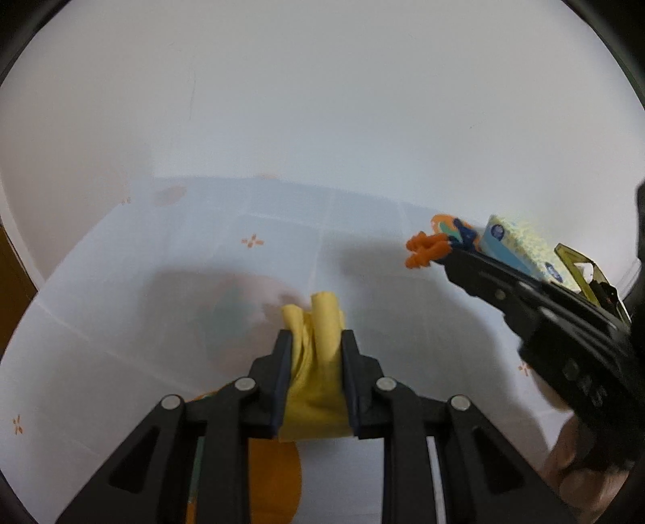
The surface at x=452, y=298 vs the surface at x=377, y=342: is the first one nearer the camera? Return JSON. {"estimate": false}
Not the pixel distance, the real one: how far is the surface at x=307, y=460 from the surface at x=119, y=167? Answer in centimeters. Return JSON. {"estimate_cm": 45.7}
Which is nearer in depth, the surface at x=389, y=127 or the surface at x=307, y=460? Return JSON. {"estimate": "surface at x=307, y=460"}
